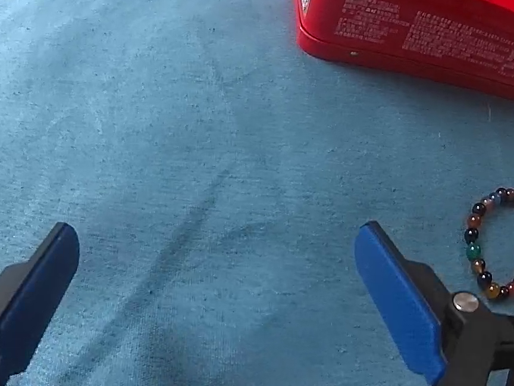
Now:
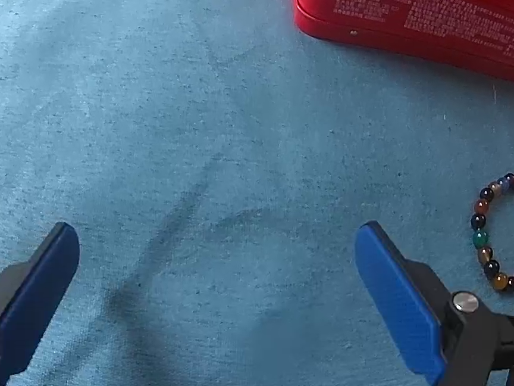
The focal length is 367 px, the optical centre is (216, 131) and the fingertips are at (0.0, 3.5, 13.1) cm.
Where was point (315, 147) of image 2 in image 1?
[314, 165]
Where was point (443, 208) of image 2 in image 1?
[436, 222]
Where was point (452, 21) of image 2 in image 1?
[448, 42]
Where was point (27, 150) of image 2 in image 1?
[42, 164]
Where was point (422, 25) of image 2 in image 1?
[419, 46]
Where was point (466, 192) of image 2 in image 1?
[458, 207]
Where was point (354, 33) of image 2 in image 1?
[354, 54]
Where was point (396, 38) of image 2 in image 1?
[394, 59]
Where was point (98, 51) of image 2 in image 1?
[109, 69]
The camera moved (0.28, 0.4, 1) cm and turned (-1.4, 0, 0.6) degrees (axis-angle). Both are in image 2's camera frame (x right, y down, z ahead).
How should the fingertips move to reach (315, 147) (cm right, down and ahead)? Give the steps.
Match in image 1: (314, 165)
Lens distortion: small
Without the rotation = (314, 165) rotated by (1.4, 0, -0.6) degrees = (314, 155)
Parallax in y = 155 - 147 = 8 px, too small to triangulate
Depth: about 15.5 cm
Right of the camera = (x - centre x) * depth / focal length = (315 - 216) * 15.5 / 367 = 4.2 cm
Down from the camera = (y - centre y) * depth / focal length = (147 - 131) * 15.5 / 367 = 0.7 cm
From the fingertips = (right, down, depth) - fingertips = (4.2, 0.7, 15.5) - (0.0, 3.5, 13.1) = (4.2, -2.8, 2.4) cm
Would the fingertips close on that exact spot? no
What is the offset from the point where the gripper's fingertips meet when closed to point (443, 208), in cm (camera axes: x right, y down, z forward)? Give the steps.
Match in image 1: (436, 222)
Lens distortion: too large to triangulate
Depth: about 14.1 cm
Right of the camera: about 10.3 cm
Down from the camera: about 3.5 cm
From the fingertips = (right, down, depth) - fingertips = (10.3, 3.5, 14.1) - (0.0, 3.5, 13.1) = (10.3, 0.0, 1.0) cm
Would the fingertips close on that exact spot? no
